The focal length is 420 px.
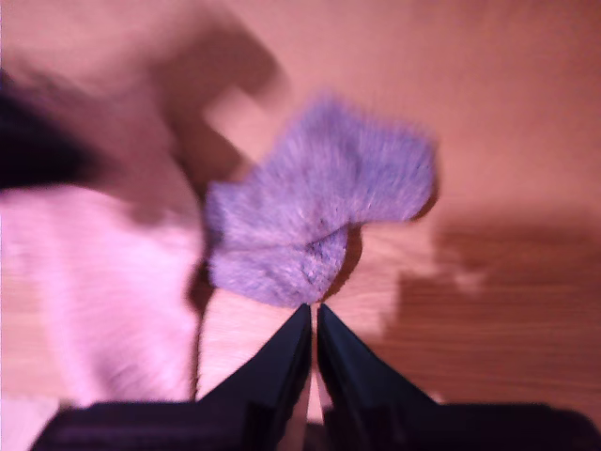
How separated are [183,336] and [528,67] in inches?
11.62

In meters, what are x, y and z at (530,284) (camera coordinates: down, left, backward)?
(0.034, -0.133, -0.254)

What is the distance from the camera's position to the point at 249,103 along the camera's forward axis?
0.309m

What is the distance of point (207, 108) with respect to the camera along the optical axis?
311 mm

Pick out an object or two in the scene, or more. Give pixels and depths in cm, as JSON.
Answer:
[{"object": "fuzzy blue-purple sock", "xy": [319, 216], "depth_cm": 23.5}, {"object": "pink sock", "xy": [104, 292], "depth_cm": 26.4}]

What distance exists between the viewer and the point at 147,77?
0.323 metres

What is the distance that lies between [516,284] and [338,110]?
155mm

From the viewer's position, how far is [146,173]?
0.261m

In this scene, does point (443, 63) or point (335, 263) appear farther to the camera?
point (443, 63)

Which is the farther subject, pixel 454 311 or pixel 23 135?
pixel 454 311

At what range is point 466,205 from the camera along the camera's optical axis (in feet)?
0.893

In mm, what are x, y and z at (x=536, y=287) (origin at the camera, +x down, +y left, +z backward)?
(35, -136, -254)

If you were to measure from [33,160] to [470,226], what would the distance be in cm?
23.3

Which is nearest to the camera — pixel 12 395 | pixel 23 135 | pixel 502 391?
pixel 23 135

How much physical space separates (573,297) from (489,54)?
17.5 cm

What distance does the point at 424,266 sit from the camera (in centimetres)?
26.3

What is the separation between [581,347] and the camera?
0.242 meters

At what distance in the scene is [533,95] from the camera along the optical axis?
29.2 centimetres
